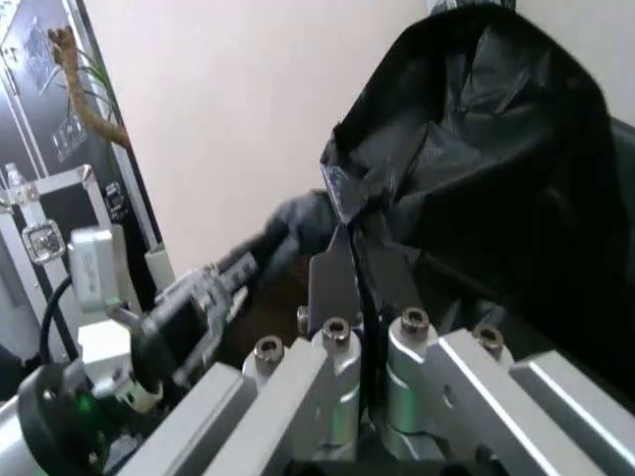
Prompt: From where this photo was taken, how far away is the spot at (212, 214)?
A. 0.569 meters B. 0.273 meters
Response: A

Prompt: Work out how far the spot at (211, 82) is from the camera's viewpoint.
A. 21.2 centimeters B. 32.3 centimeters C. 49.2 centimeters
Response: C

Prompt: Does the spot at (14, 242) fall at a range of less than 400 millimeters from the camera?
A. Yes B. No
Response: B

